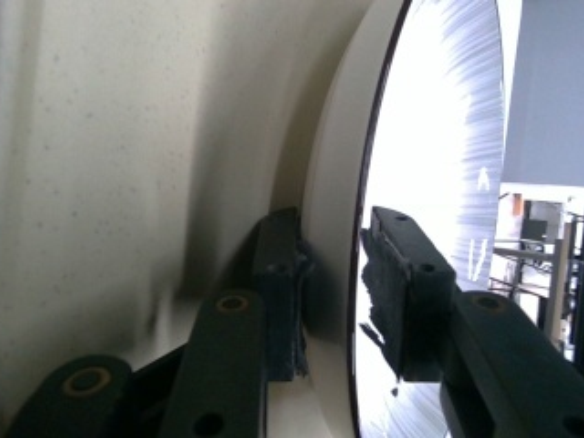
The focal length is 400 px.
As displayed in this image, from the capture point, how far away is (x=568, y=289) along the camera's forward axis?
50.44 inches

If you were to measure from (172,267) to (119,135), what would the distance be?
0.028 meters

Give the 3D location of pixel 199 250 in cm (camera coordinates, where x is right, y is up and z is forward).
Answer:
(-2.0, -0.7, 8.6)

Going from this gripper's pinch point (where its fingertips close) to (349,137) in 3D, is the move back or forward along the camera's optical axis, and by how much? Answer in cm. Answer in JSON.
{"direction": "back", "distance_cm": 3.3}

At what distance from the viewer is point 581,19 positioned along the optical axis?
131.0 centimetres

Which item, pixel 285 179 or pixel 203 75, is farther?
pixel 285 179

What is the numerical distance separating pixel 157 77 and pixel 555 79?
1.699 metres

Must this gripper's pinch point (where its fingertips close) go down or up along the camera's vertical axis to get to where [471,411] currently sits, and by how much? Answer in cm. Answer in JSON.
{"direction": "down", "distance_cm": 2.1}

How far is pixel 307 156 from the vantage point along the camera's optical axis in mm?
111

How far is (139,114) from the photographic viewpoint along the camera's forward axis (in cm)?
7.1

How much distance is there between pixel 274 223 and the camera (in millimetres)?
92

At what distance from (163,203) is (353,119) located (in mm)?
41

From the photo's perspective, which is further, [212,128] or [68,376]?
[212,128]

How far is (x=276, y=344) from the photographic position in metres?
0.072

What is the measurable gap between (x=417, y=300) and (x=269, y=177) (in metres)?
0.050

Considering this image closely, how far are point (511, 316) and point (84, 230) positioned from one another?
70 mm

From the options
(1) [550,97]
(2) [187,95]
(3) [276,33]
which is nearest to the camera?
(2) [187,95]

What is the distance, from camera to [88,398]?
4.9cm

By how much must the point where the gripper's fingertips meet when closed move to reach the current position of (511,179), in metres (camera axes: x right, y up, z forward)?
(0.849, 0.162, 1.416)

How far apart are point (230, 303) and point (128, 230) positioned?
0.075 feet

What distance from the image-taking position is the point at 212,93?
85mm

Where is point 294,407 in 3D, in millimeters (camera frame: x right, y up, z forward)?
(1, -55, 115)

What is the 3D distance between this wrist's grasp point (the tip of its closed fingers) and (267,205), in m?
0.024

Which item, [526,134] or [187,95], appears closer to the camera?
[187,95]

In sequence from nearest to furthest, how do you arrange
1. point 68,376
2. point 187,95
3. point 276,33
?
1. point 68,376
2. point 187,95
3. point 276,33

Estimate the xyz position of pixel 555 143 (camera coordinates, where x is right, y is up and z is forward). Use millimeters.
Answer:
(971, 279, 1432)

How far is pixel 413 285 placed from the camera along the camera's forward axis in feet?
0.230
